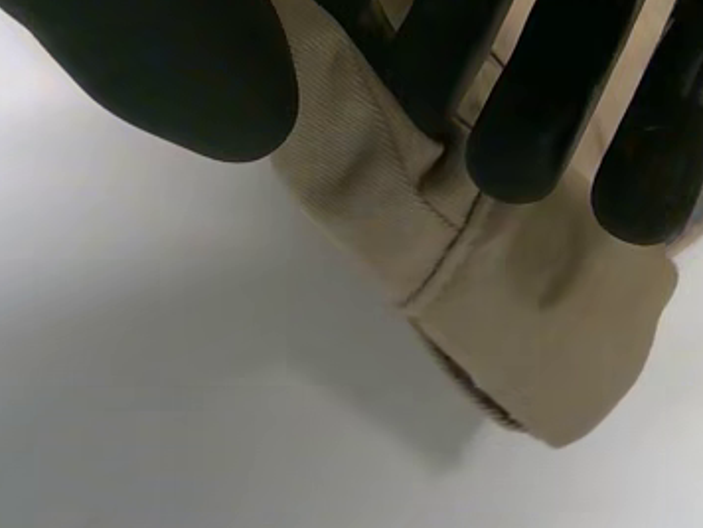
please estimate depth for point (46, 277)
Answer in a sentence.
The distance from the camera to point (46, 277) is 17.9 centimeters.

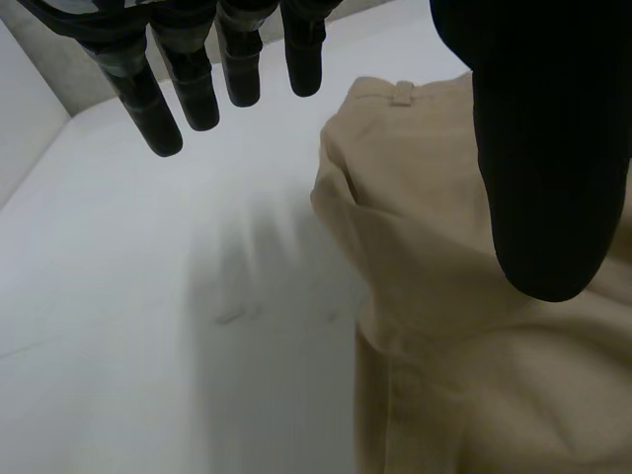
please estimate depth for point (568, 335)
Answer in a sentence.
The distance from the camera to point (568, 335) is 13.7 centimeters.

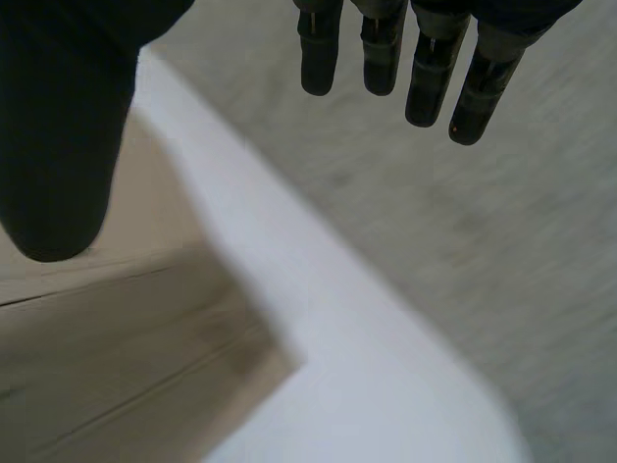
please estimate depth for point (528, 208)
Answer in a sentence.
The distance from the camera to point (528, 208) is 55.0 centimeters.

